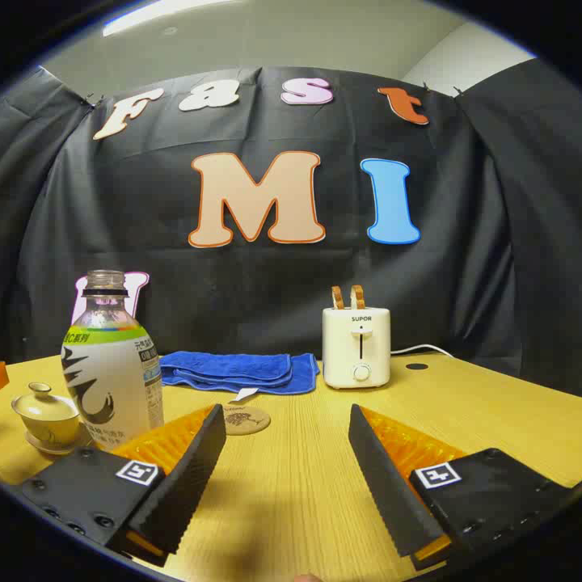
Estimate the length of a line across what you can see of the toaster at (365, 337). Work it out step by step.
Real size ≈ 12.7 cm
Edges: (322, 337), (390, 337)
Size in pixels = 390 - 322 = 68 px
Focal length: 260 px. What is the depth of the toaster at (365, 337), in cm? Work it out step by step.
Depth = focal length × real size / size in pixels = 260 × 12.7 / 68 = 48.6 cm
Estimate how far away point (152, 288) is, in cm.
68.9
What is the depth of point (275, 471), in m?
0.220
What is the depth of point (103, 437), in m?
0.100
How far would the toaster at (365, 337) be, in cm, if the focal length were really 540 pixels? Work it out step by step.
Depth = focal length × real size / size in pixels = 540 × 12.7 / 68 = 100.9 cm
